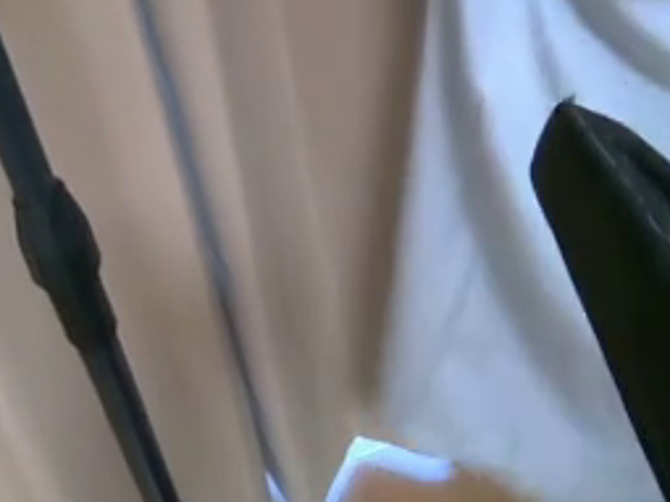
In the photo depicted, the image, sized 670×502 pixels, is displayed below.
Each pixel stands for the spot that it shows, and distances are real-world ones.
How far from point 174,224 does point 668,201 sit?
1.886 ft

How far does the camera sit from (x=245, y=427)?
896 mm

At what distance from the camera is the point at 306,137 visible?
746mm

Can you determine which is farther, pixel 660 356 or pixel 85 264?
pixel 85 264

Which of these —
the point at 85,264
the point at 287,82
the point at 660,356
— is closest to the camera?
the point at 660,356

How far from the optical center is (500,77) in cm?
56.9

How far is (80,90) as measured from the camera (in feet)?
1.953

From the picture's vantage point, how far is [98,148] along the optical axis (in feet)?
2.075

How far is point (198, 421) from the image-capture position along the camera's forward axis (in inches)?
34.57

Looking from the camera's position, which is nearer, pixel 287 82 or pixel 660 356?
pixel 660 356

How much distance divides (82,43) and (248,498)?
0.593 m

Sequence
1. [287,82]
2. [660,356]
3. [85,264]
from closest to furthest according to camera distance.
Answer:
[660,356]
[85,264]
[287,82]

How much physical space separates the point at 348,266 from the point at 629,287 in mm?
720

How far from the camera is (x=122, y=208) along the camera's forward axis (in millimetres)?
677

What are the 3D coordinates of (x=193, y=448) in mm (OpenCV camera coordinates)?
(-153, 207, 920)

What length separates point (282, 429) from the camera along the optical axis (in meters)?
0.938

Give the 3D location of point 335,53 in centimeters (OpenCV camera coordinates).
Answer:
(-0.2, -15.8, 69.0)

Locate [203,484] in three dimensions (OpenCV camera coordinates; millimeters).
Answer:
(-149, 259, 971)

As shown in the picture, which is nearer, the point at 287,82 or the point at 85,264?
the point at 85,264

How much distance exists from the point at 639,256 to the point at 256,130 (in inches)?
22.07

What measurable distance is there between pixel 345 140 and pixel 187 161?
16.1cm

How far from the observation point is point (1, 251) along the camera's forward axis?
0.668m

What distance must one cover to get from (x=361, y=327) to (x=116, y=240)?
0.314 meters
